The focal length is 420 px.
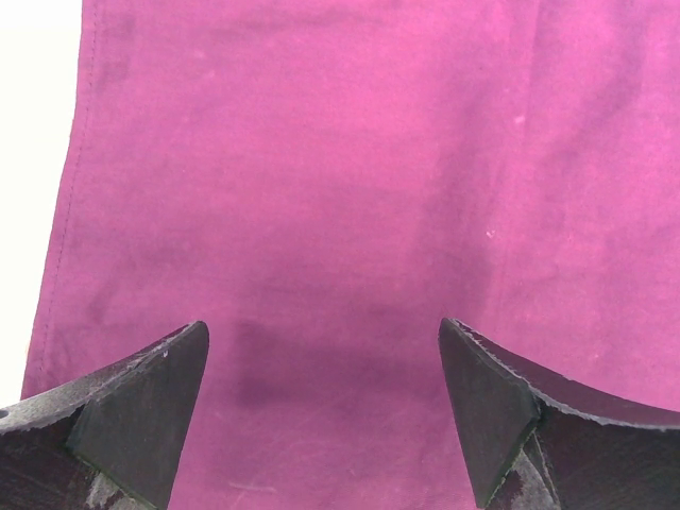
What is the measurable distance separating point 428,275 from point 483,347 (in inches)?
2.91

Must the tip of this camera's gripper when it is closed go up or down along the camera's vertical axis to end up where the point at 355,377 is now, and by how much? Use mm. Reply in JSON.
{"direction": "down", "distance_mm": 28}

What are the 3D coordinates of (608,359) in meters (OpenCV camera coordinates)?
(0.115, 0.045, 0.181)

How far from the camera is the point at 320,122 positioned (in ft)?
0.613

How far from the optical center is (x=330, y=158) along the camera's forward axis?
186 mm

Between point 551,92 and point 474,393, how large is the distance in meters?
0.148

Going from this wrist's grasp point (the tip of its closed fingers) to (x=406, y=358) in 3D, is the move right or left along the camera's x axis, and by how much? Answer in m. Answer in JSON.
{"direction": "right", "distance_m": 0.034}

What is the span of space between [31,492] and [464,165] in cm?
17.7

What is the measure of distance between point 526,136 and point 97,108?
19.4 cm

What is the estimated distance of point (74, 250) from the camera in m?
0.182

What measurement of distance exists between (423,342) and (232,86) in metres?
0.144

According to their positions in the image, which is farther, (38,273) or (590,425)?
(38,273)

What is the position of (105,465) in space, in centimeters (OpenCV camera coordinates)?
(-4.9, 4.2, 8.3)

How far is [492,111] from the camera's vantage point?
18.7 cm

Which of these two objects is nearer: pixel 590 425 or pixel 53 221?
pixel 590 425

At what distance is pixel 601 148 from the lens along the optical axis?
0.186 meters

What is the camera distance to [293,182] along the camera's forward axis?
0.186 meters

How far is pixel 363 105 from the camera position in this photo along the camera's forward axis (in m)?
0.187

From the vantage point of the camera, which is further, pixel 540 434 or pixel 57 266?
pixel 57 266

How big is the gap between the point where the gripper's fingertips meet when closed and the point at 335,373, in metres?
0.043

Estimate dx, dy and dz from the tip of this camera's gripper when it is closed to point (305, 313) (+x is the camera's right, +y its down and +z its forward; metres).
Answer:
(-0.010, 0.000, 0.035)

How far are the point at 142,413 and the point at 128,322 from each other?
0.097 m

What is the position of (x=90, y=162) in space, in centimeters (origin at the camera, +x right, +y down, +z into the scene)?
(-11.5, -4.3, 18.4)

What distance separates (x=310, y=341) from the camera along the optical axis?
0.183 meters

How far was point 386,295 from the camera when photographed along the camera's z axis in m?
0.184
